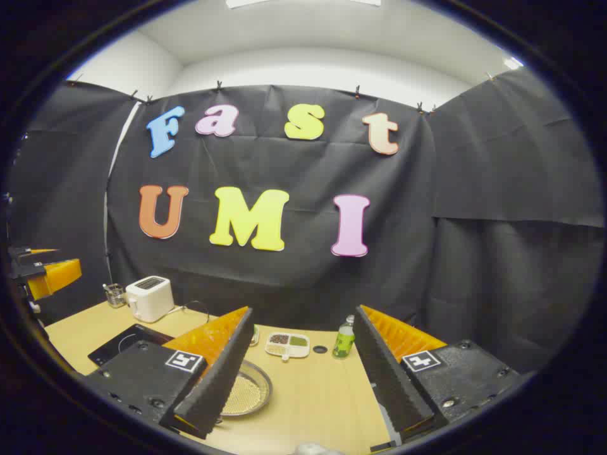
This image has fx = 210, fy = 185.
Prompt: How much distance separates the camera from the surface at 465,285 (inches)? No need to be exact.
Response: 24 in

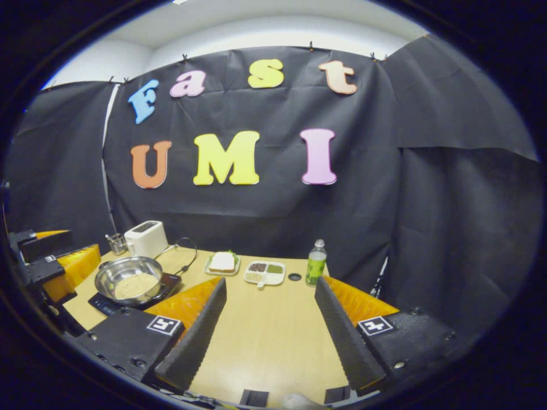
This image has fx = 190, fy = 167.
Prompt: How much distance separates the camera from the surface at 207,177 (inches)? No need to be exact.
Response: 37 in

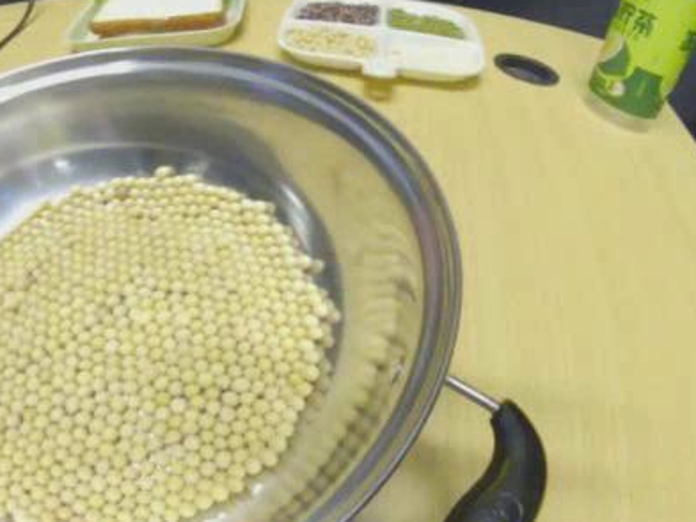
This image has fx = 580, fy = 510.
Prompt: How much distance separates the camera from the surface at 107,199 (inches)? No need to be exact.
Response: 9 in

